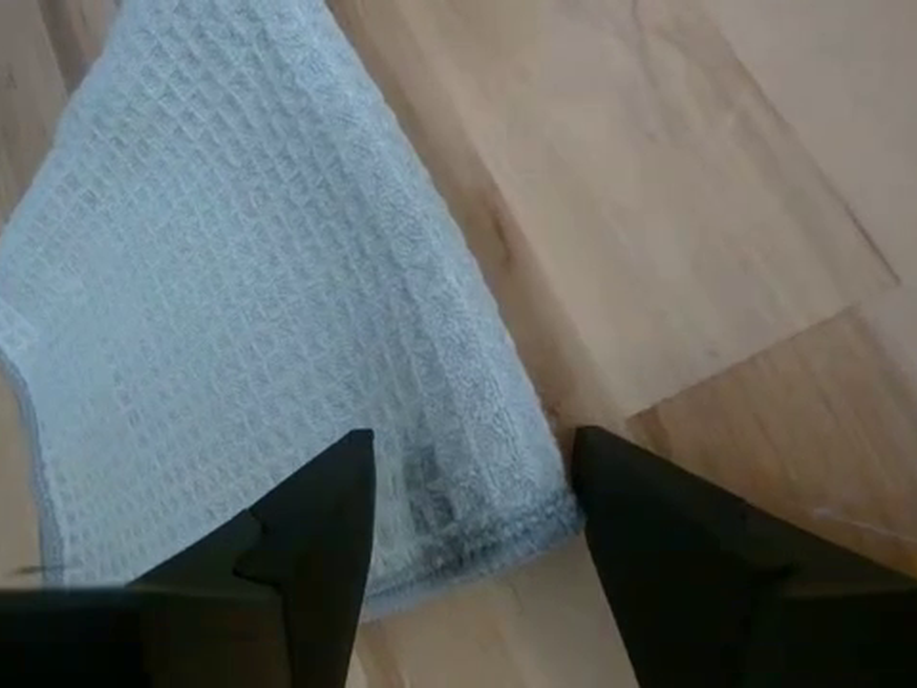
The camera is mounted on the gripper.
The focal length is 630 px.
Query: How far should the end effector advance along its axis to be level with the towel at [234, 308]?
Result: 5.3 centimetres
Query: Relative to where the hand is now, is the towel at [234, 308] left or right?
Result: Left
